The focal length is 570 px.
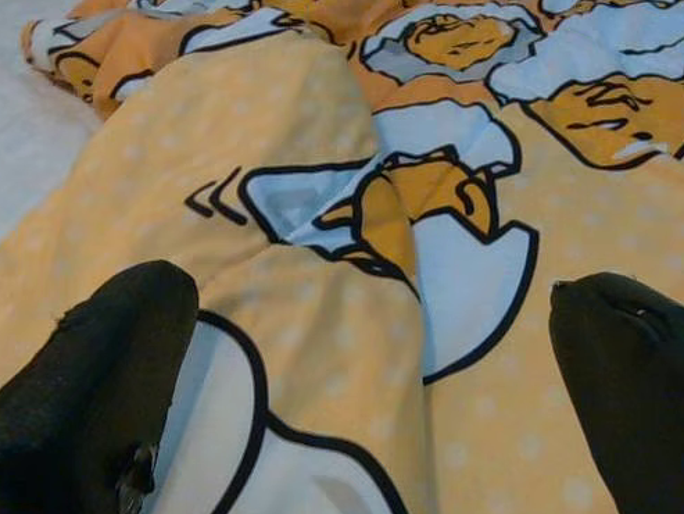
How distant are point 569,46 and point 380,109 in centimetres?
18.6

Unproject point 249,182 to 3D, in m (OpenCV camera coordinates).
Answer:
(-0.052, -0.041, 0.314)

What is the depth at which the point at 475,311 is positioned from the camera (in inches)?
11.51

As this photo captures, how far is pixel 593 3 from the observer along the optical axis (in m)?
0.575

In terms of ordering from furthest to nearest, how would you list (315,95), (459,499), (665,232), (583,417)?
(315,95), (665,232), (459,499), (583,417)

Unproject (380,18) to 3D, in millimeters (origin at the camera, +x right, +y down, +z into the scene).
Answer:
(43, -265, 633)

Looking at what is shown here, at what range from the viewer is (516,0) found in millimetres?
621

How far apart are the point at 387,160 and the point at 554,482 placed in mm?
239

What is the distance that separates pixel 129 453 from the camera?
0.073 m

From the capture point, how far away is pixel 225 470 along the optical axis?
8.82 inches

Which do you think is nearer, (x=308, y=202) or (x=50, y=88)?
(x=308, y=202)

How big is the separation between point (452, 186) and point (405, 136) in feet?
0.236

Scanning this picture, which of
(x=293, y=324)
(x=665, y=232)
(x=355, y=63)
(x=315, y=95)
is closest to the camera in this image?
(x=293, y=324)

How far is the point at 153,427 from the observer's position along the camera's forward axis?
8.3 cm

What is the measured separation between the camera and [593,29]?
1.724 ft

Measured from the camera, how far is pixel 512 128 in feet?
1.347

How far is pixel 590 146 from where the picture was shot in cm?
38.3

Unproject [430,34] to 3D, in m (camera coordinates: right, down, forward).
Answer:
(0.090, -0.227, 0.580)

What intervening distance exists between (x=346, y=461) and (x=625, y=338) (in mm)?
162

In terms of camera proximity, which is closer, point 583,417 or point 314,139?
point 583,417

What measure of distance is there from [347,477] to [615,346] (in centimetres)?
15.8

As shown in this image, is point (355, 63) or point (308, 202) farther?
point (355, 63)

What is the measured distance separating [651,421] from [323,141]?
0.953 feet
